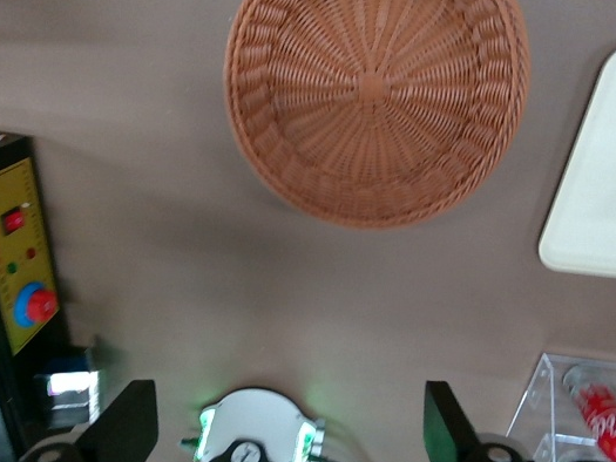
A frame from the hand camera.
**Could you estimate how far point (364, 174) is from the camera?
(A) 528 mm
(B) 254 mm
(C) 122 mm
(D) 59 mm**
(A) 528 mm

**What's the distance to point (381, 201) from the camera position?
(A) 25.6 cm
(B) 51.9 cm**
(B) 51.9 cm

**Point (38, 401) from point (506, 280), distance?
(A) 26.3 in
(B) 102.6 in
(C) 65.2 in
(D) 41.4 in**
(A) 26.3 in

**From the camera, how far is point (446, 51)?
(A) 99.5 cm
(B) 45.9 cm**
(B) 45.9 cm

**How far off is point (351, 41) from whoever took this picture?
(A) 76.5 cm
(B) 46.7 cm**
(B) 46.7 cm

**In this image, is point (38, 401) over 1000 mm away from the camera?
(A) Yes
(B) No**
(B) No

